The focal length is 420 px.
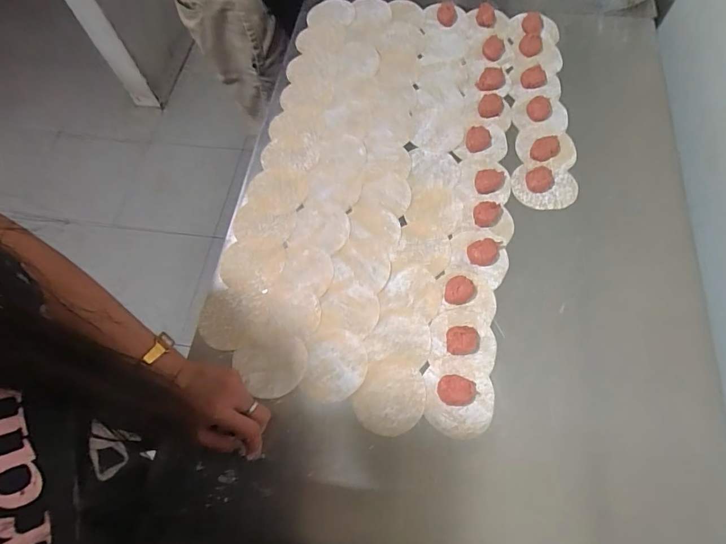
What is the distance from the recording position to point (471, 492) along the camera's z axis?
43.0 cm

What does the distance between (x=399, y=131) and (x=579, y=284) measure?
1.085 feet

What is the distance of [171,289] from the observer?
148.6 centimetres

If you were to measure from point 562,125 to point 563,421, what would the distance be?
419 millimetres

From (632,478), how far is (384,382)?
0.269 meters

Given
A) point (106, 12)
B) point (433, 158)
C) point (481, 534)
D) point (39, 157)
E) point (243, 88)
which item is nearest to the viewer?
point (481, 534)

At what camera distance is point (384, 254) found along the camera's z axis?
1.777 ft

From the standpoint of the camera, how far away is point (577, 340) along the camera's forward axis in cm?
49.3

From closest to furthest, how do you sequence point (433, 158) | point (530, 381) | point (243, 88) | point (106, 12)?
point (530, 381) → point (433, 158) → point (243, 88) → point (106, 12)

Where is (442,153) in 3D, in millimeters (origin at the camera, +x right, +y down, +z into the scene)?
(115, -171, 605)

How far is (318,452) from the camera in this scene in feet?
1.484

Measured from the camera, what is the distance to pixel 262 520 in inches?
17.05

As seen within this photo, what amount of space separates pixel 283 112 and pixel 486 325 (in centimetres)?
44.4

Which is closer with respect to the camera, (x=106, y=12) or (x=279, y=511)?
(x=279, y=511)

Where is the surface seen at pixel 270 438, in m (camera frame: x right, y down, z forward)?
(-0.102, 0.183, 0.462)

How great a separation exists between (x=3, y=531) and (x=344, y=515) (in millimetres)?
312

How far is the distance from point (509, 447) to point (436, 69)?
56.8 cm

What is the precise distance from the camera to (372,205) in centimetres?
57.5

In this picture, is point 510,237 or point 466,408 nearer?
point 466,408

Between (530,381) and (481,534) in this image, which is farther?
(530,381)

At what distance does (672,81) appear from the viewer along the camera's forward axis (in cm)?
64.7

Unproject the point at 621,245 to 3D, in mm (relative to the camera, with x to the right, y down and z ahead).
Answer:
(334, -35, 541)

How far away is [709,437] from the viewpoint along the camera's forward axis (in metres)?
0.438
